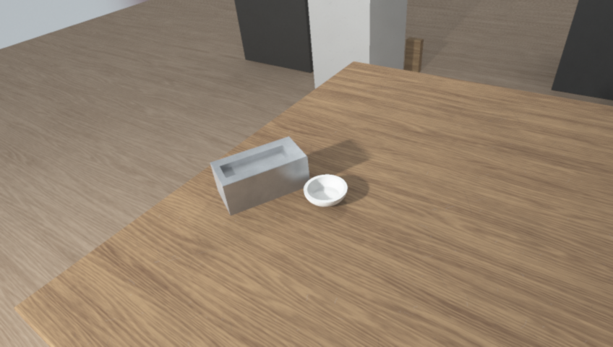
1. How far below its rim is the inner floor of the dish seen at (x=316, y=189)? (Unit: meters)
0.011
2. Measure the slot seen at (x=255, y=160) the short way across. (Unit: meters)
0.026
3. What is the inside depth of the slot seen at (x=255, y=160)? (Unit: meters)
0.007
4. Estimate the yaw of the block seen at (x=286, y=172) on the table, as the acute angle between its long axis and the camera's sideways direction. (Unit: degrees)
26
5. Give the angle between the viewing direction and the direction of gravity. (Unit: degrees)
53
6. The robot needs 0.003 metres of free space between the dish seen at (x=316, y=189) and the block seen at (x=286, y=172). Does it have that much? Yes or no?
Yes.
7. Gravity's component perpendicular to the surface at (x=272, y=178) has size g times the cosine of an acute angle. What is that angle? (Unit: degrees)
90
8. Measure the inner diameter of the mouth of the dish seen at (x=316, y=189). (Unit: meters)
0.043
